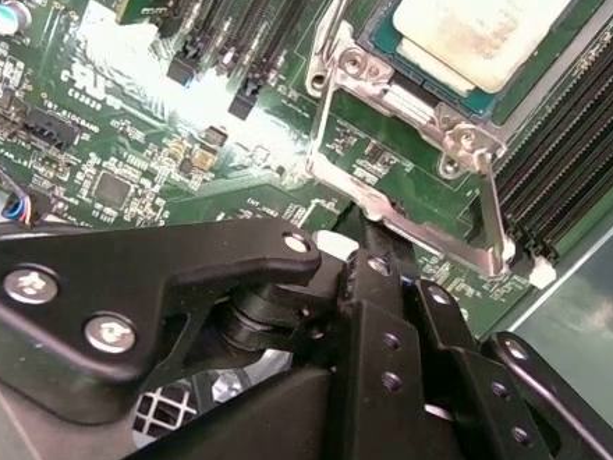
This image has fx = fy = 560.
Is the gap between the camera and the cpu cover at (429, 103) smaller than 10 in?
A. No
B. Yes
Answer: B
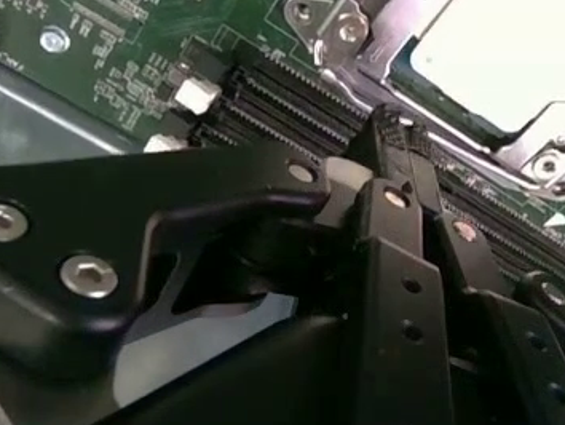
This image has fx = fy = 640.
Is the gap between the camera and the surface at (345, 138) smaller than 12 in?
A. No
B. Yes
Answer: B
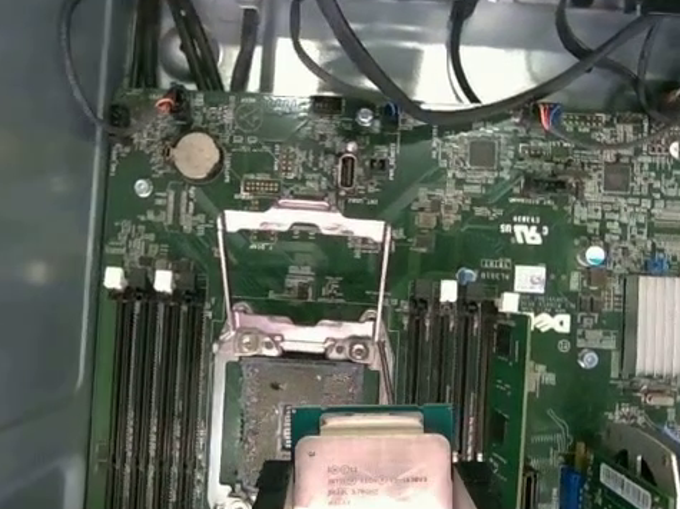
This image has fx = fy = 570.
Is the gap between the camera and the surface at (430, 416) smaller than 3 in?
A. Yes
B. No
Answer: B
